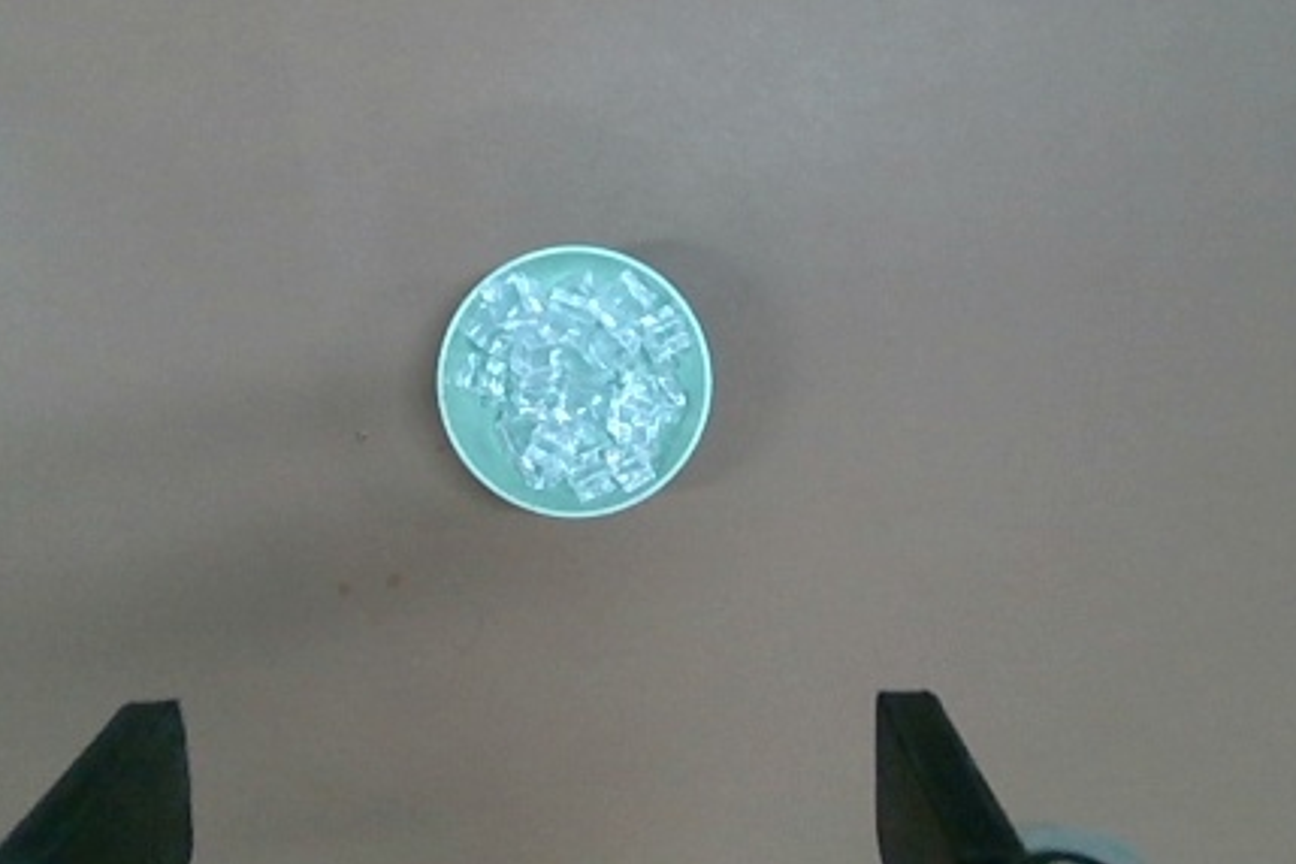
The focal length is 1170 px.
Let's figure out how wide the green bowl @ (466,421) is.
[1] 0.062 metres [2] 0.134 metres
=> 2
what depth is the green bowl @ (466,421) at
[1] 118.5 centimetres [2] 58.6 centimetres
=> 2
